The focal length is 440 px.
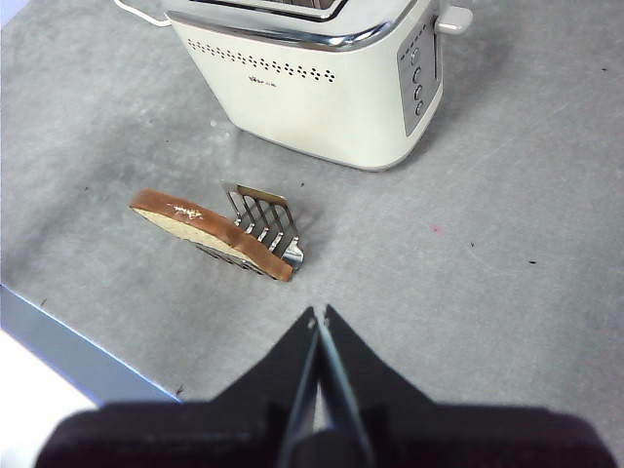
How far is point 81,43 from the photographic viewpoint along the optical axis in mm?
761

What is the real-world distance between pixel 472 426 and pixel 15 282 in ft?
2.058

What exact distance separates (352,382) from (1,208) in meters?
0.696

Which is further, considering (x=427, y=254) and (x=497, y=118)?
(x=497, y=118)

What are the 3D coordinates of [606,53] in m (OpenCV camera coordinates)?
(0.315, -0.197, 0.482)

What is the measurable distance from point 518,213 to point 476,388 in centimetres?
17.1

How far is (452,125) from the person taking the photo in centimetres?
49.0

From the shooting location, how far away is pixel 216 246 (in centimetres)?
39.1

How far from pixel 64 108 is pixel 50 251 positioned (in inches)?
10.23

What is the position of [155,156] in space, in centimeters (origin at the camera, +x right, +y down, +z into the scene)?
(-21.8, -10.1, 58.5)

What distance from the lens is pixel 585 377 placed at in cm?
34.6

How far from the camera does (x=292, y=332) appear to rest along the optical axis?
109 mm

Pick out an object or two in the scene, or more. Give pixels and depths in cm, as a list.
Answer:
- toaster (322, 88): 38.1 cm
- rack (265, 224): 48.1 cm

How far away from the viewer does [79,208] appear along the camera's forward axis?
575mm

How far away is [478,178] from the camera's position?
0.451m

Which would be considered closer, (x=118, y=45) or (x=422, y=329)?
(x=422, y=329)

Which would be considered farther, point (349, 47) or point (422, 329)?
point (422, 329)

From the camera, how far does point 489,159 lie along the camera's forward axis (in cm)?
45.8
